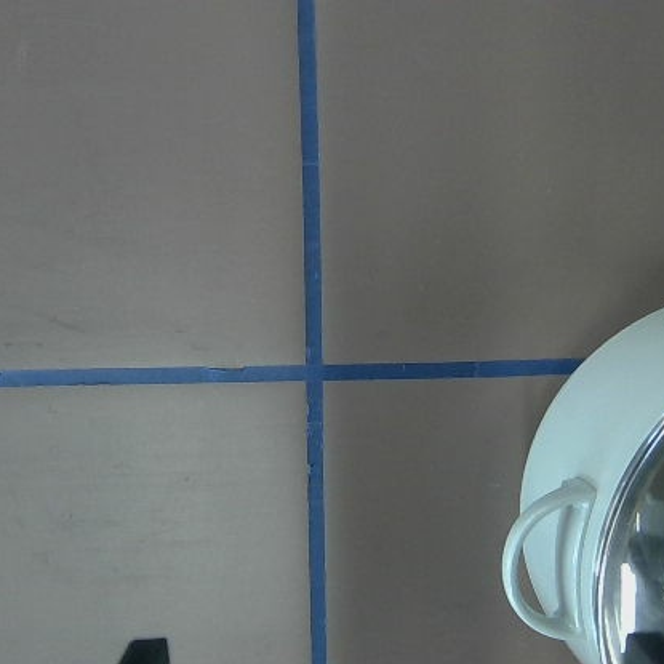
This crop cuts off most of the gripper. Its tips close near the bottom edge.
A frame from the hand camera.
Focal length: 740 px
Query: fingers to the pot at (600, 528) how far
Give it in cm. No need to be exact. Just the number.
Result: 19
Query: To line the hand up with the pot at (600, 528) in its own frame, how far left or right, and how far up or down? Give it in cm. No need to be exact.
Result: 10 right, then 2 down
